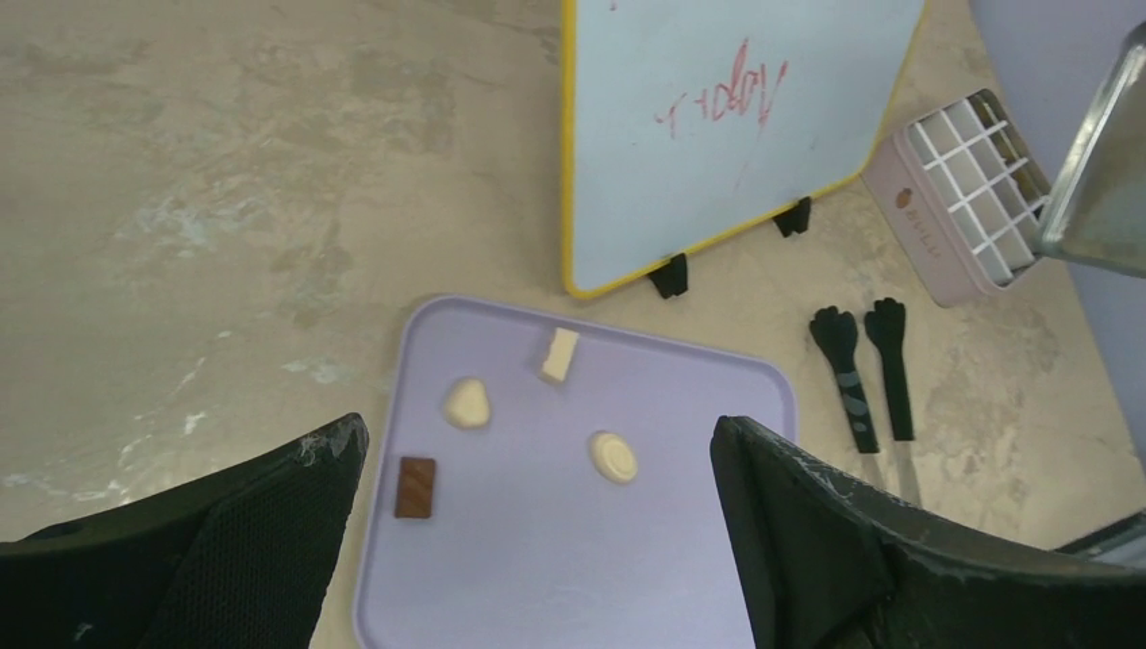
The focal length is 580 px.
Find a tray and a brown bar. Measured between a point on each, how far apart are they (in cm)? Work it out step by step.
Tray: pixel (554, 560), depth ≈ 37.0 cm
Brown bar: pixel (419, 467), depth ≈ 34.0 cm
Offset in the image plane ≈ 10.2 cm
Depth offset = 37.0 - 34.0 = 3.0 cm
Distance = sqrt(offset in the image plane^2 + depth offset^2) = sqrt(10.2^2 + 3.0^2) = 10.6 cm
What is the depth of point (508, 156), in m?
0.434
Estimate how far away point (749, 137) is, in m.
0.410
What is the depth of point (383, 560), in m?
0.333
